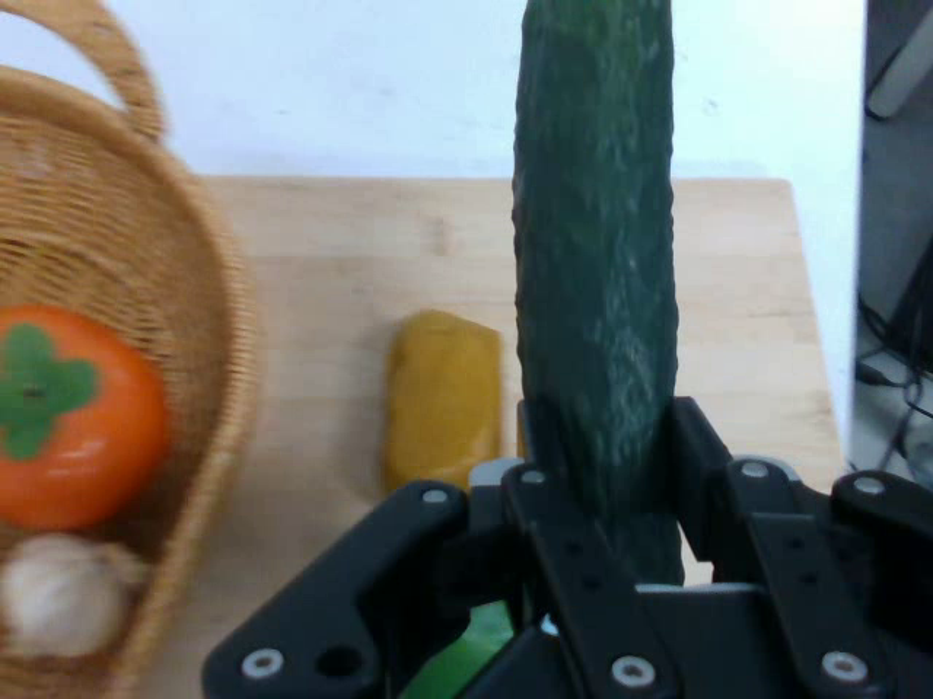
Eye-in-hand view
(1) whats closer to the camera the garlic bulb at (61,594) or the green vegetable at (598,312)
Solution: the green vegetable
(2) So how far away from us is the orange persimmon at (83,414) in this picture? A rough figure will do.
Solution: 33 cm
